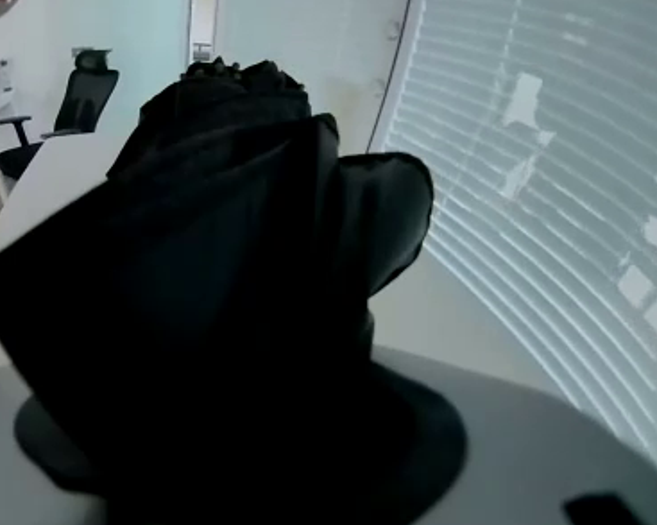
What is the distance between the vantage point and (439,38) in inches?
13.35

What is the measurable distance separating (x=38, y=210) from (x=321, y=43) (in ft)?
2.20

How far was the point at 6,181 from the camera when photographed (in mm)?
704

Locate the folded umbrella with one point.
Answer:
(204, 285)

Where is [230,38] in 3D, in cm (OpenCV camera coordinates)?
(-38.0, -96.5, 86.2)

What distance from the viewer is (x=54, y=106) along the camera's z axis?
814 mm

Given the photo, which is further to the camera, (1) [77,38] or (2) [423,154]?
(1) [77,38]

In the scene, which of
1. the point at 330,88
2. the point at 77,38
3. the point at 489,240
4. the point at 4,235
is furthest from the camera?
the point at 77,38

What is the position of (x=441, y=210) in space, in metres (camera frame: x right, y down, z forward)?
(0.184, -0.078, 0.436)

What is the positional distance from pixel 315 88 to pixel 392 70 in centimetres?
24.4

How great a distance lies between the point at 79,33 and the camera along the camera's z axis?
78.8 centimetres

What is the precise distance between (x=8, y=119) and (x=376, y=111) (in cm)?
149.6

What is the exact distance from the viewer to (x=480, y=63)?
31.6 cm

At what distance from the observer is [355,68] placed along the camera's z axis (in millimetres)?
482

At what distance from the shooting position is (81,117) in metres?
0.80

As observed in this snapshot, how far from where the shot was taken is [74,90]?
28.73 inches

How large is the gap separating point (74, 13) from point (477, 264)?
2.25 metres

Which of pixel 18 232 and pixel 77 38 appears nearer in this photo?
pixel 18 232
